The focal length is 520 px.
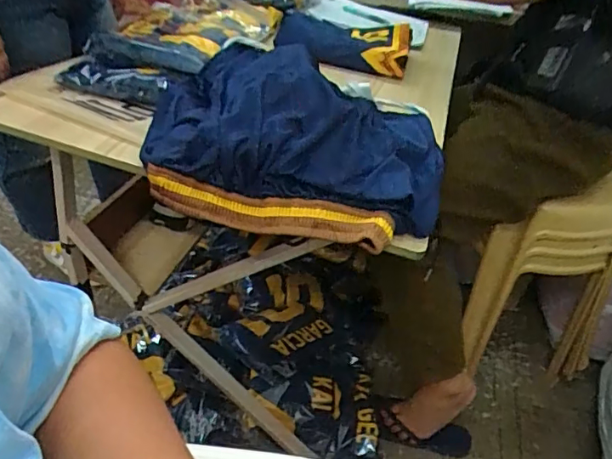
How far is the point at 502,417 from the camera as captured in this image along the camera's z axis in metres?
1.167

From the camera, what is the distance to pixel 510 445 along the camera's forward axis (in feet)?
3.650

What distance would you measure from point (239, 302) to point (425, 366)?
0.470 m

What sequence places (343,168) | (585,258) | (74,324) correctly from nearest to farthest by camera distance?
(74,324)
(343,168)
(585,258)

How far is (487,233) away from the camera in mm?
1005

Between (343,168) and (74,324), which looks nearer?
(74,324)

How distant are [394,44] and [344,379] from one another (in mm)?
710

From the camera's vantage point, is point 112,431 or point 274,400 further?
point 274,400

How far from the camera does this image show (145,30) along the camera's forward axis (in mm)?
875

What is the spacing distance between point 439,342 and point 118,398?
1.036m

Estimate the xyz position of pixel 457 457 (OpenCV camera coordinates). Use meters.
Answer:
(0.311, 0.467, 1.067)

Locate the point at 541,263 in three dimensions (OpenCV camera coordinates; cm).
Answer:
(44.9, 6.6, 99.5)

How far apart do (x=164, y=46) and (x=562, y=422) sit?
3.648 feet

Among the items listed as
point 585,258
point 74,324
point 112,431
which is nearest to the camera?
point 112,431

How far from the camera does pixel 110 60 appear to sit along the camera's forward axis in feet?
2.545

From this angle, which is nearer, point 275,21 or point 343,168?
point 343,168

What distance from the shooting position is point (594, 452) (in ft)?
3.589

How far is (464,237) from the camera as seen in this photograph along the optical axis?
1.005 m

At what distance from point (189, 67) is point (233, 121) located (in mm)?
198

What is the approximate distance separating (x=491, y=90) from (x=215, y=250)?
0.804 meters

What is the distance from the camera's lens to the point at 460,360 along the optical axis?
3.974 ft

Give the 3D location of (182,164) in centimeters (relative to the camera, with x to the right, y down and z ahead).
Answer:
(-13.5, -7.1, 56.8)

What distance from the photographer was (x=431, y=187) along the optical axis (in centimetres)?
61.5
